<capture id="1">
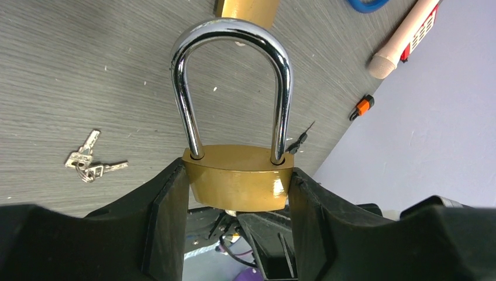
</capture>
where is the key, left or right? Left
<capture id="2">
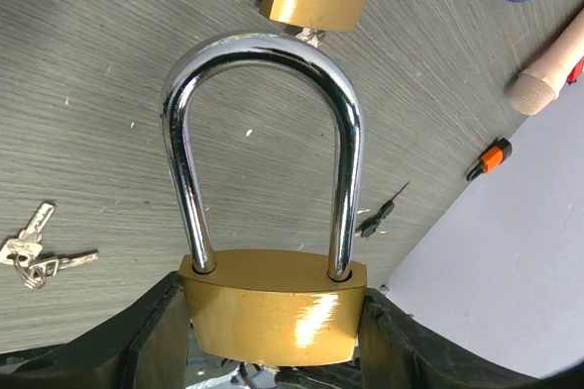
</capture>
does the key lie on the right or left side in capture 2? Left
